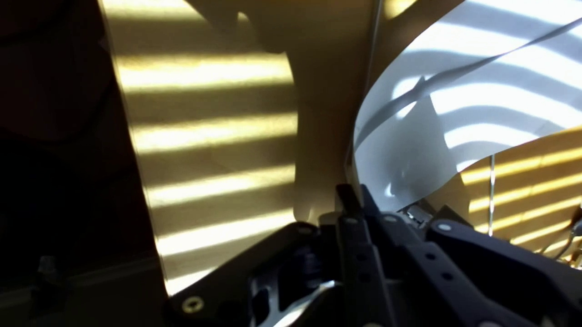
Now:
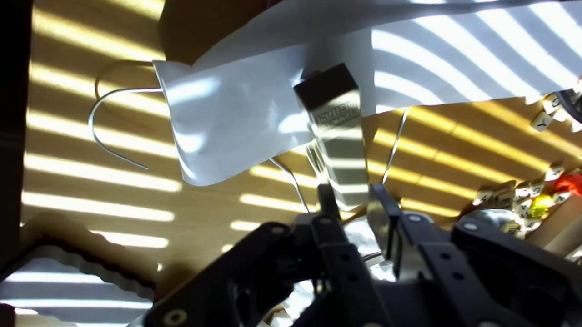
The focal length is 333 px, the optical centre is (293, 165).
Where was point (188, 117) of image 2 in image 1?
hidden
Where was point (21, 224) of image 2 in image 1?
out of view
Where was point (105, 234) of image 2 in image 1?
out of view
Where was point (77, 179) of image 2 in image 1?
out of view
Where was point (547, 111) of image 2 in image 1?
out of view
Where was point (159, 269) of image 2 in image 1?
out of view
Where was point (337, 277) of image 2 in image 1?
on the gripper
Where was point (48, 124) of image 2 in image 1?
out of view
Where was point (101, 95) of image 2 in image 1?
hidden
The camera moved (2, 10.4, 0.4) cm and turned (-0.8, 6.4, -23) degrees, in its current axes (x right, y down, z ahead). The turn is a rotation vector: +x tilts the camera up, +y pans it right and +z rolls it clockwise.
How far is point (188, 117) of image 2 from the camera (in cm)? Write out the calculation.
Same point in image 1: hidden, so can't triangulate
Estimated depth ≈ 18.5 cm
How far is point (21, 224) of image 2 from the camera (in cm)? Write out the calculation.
Same point in image 1: out of view, so can't triangulate
Estimated depth ≈ 23.6 cm
